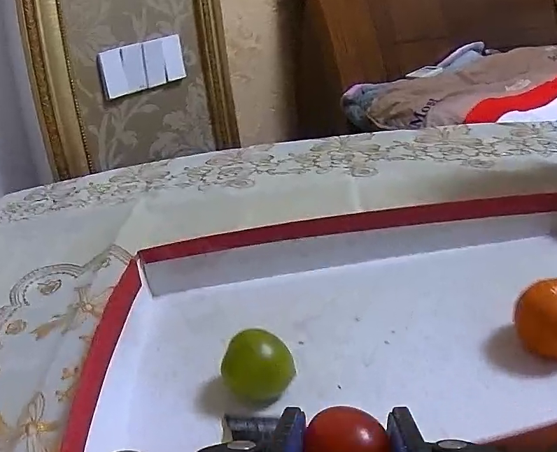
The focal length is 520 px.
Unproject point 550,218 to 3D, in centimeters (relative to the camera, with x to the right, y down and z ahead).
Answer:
(19.7, -1.0, 34.7)

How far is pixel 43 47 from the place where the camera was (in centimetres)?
79.6

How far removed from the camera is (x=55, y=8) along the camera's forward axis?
793mm

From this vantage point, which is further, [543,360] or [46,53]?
[46,53]

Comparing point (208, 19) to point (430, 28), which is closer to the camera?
point (208, 19)

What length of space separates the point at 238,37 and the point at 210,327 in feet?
3.17

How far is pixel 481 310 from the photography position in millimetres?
286

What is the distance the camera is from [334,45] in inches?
46.20

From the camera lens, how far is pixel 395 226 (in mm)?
346

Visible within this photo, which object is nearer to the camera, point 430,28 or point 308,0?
point 308,0

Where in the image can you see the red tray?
[103, 348]

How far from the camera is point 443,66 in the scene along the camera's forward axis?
1.44 meters

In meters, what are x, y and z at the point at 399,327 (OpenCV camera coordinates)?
(0.068, 0.057, 0.285)

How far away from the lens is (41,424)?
0.25 m

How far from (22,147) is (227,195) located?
0.62m

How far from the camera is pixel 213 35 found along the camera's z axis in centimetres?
103.9

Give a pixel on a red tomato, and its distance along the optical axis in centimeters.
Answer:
(348,449), 12.5 centimeters

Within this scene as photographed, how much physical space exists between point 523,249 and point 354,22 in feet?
3.40

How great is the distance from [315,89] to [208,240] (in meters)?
0.98

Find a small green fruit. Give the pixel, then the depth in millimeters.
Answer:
(257, 365), 237 millimeters

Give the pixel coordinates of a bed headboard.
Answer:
[421,33]
